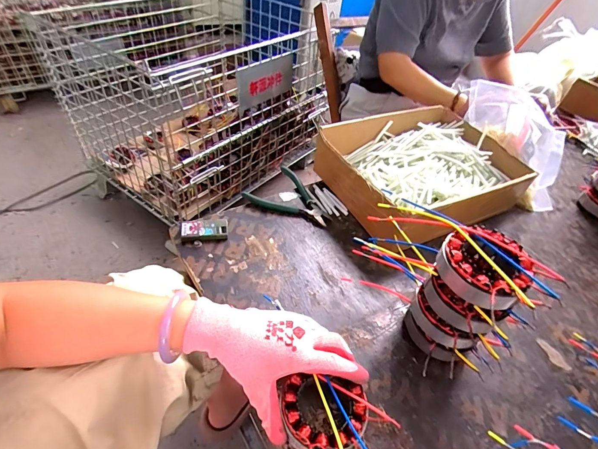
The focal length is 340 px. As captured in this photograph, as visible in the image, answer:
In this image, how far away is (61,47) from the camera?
1.07 meters

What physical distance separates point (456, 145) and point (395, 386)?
46.8 centimetres

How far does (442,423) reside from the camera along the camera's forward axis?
1.194ft

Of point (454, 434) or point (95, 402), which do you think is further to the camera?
point (454, 434)

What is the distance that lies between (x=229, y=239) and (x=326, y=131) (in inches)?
9.94

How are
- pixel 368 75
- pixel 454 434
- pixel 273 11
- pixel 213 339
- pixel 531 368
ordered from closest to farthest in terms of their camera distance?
pixel 213 339 < pixel 454 434 < pixel 531 368 < pixel 368 75 < pixel 273 11

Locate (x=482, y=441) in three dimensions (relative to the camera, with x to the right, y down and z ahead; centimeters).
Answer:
(19.5, 23.1, 35.7)

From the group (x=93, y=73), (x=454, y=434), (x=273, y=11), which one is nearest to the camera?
(x=454, y=434)

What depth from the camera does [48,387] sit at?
12.61 inches

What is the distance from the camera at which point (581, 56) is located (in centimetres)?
114.5

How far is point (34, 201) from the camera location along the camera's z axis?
1331mm

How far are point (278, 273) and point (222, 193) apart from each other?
0.77m

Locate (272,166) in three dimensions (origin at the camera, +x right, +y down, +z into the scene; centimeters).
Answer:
(-10.2, -22.6, 134.0)

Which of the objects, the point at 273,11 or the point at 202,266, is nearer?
the point at 202,266

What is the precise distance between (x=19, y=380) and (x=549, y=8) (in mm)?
2150

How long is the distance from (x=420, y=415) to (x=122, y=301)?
0.33 meters

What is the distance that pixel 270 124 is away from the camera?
3.880 ft

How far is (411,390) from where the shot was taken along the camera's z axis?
386mm

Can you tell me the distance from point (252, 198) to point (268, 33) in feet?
3.62

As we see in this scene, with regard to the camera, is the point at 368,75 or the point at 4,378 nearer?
the point at 4,378

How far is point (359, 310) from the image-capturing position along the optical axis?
0.45 m

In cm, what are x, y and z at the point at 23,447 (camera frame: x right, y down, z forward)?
(-25.9, 21.0, 31.7)

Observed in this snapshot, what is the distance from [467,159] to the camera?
627 millimetres
